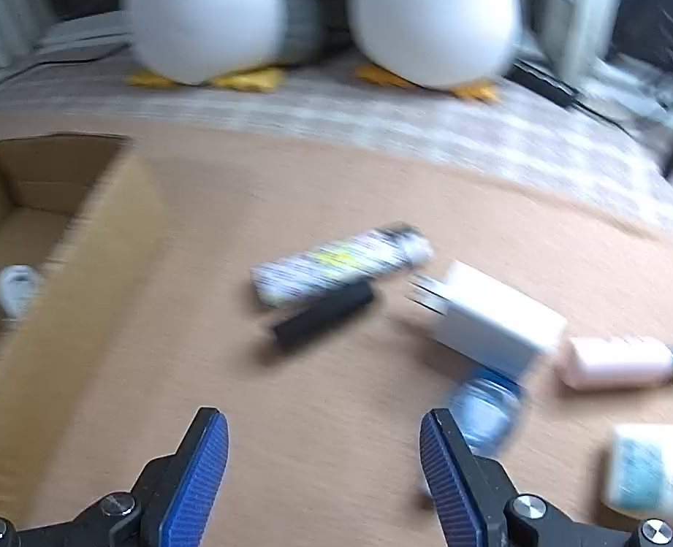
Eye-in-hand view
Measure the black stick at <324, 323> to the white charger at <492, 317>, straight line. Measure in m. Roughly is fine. approx. 0.07 m
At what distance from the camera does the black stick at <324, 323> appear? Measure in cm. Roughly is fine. approx. 20 cm
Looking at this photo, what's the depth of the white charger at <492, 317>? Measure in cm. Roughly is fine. approx. 17 cm
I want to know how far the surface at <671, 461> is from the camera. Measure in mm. approx. 134 mm
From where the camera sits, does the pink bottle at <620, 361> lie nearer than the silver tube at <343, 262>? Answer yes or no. yes
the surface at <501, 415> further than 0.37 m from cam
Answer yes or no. no
